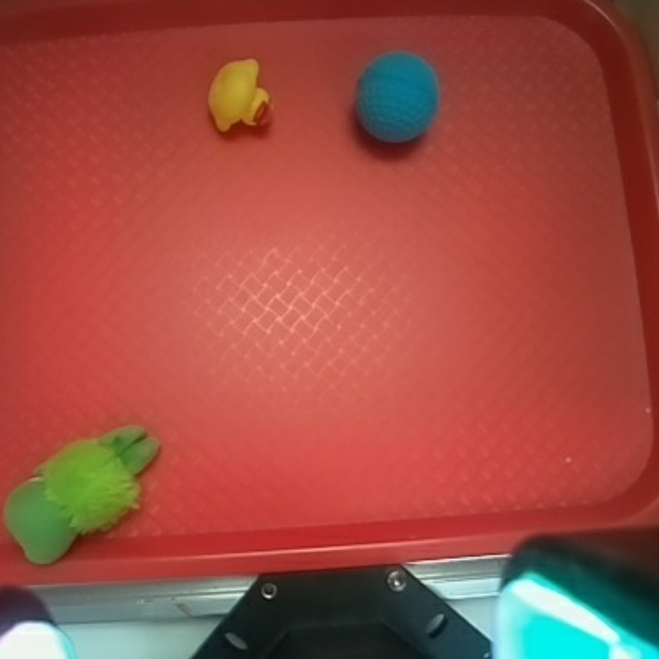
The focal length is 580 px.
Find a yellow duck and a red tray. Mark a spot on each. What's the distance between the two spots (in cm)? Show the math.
Yellow duck: pixel (236, 96), depth ≈ 27.8 cm
Red tray: pixel (286, 541), depth ≈ 26.8 cm
Difference in the image plane ≈ 21.5 cm
Depth difference = 27.8 - 26.8 = 1.0 cm
Distance = sqrt(difference in the image plane^2 + depth difference^2) = sqrt(21.5^2 + 1.0^2) = 21.5 cm
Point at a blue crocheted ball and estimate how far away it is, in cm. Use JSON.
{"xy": [395, 96], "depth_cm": 26.6}
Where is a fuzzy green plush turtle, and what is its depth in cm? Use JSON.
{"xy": [78, 494], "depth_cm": 25.6}
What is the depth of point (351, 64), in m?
0.295
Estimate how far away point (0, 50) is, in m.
0.295
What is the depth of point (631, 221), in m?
0.289
